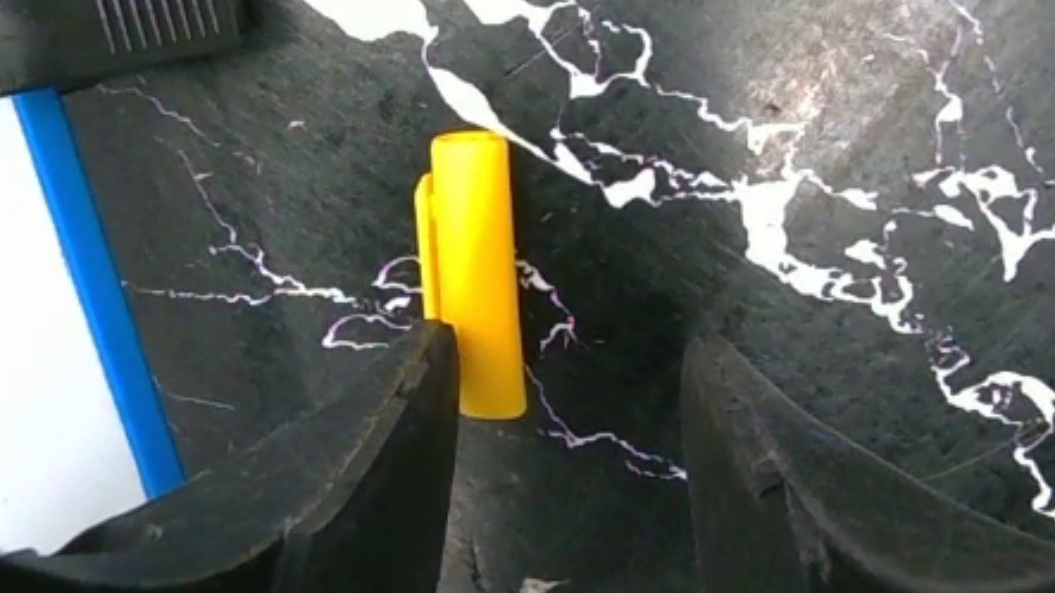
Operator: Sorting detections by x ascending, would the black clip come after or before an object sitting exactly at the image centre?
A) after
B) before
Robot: B)
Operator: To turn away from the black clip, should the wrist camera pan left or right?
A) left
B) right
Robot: B)
